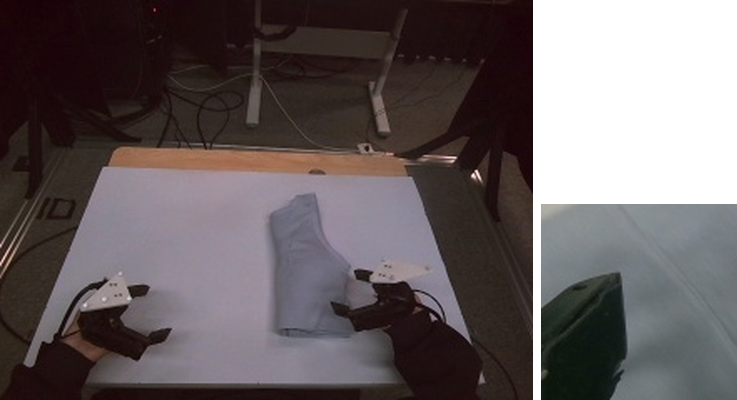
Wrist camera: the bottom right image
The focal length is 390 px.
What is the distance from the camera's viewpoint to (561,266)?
195 millimetres

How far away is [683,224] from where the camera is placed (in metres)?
0.187

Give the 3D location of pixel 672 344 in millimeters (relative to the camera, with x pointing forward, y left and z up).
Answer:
(165, -14, -18)

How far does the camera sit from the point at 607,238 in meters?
0.195

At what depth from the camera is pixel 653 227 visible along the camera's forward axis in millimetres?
192

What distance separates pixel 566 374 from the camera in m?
0.075

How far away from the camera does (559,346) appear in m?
0.072

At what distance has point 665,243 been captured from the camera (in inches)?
7.31

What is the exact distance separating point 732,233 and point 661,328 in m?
0.055

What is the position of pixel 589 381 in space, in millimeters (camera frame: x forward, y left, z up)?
(83, 9, -16)

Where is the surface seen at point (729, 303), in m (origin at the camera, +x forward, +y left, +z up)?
(0.164, -0.039, -0.001)

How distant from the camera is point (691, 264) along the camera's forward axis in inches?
6.98

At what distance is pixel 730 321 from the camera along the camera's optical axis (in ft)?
0.526
